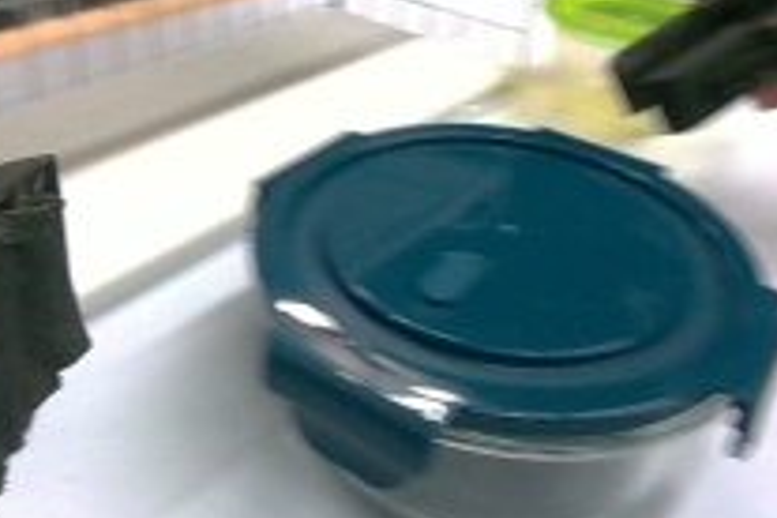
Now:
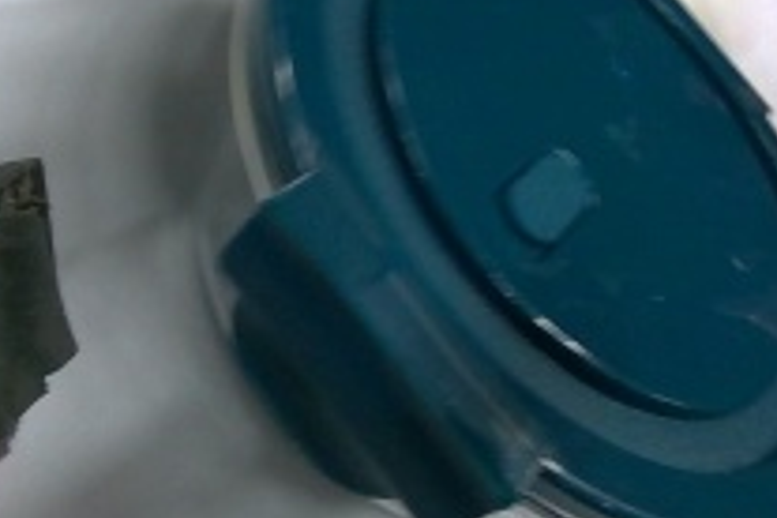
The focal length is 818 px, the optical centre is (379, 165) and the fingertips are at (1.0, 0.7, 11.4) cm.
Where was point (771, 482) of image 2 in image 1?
[685, 370]
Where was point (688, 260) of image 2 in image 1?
[594, 277]
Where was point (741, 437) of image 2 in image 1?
[653, 356]
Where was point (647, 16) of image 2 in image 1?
[542, 155]
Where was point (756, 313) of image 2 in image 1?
[653, 288]
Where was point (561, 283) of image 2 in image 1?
[468, 317]
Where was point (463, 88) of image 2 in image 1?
[390, 245]
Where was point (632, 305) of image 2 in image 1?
[533, 313]
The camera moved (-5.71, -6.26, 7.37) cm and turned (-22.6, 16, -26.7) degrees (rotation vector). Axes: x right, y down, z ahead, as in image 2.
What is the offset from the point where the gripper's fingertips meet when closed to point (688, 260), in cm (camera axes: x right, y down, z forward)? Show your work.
In image 1: (594, 277)
Lens distortion: small
Corrected for the turn = (594, 277) rotated by (22.6, -16, 26.7) degrees = (370, -8)
Shift in x = 370 − 688 = -318 px
Pixels from centre = 370 − 379 = -9 px
Depth = (focal length × move right − pixels from centre × move ahead) / shift = (818 × (-5.71) − (-9) × 7.37) / (-318) = (-4670.78 − (-66.33)) / (-318) = -4604.45 / (-318) = 14.5 cm
Right of the camera = (x − centre x) × depth / focal length = (688 − 379) × 14.5 / 818 = 5.5 cm
Down from the camera = (y − centre y) × depth / focal length = (260 − 165) × 14.5 / 818 = 1.7 cm
From the fingertips = (right, down, depth) − fingertips = (5.5, 1.7, 14.5) − (1.0, 0.7, 11.4) = (4.5, 1.0, 3.1) cm
Would closing now pinch that exact spot? no
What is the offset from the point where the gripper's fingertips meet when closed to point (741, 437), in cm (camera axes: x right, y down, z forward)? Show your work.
In image 1: (653, 356)
Lens distortion: small
Corrected for the turn = (653, 356) rotated by (22.6, -16, 26.7) degrees = (382, 82)
Shift in x = 382 − 741 = -359 px
Pixels from centre = 382 − 379 = 3 px
Depth = (focal length × move right − pixels from centre × move ahead) / shift = (818 × (-5.71) − 3 × 7.37) / (-359) = (-4670.78 − 22.11) / (-359) = -4692.89 / (-359) = 13.1 cm
Right of the camera = (x − centre x) × depth / focal length = (741 − 379) × 13.1 / 818 = 5.8 cm
Down from the camera = (y − centre y) × depth / focal length = (437 − 165) × 13.1 / 818 = 4.4 cm
From the fingertips = (right, down, depth) − fingertips = (5.8, 4.4, 13.1) − (1.0, 0.7, 11.4) = (4.8, 3.7, 1.7) cm
Would closing now pinch that exact spot? no
